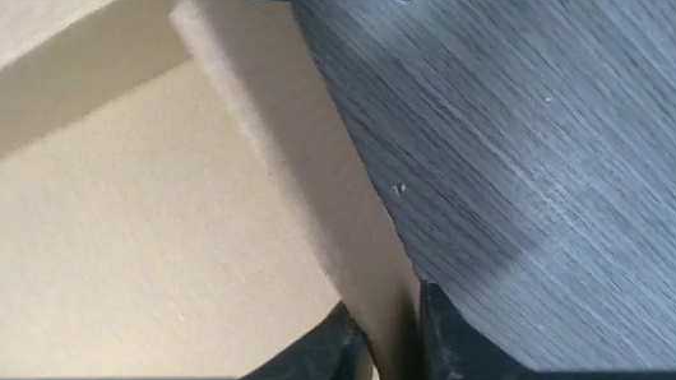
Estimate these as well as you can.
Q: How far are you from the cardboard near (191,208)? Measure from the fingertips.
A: 7.5 cm
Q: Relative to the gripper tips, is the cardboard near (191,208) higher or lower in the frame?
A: higher
